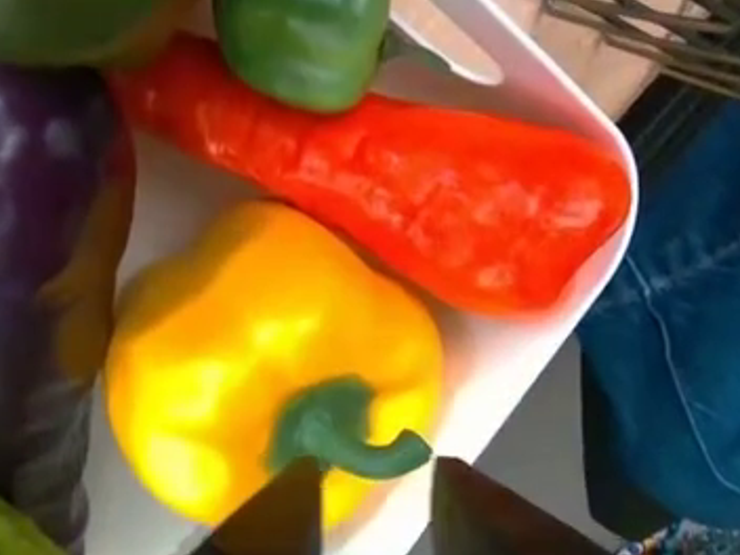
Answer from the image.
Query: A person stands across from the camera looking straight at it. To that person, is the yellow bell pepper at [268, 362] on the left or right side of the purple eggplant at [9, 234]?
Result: Left
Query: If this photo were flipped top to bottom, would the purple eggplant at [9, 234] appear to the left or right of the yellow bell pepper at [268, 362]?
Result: Left
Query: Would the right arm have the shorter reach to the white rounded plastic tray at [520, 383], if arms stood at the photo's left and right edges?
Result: Yes
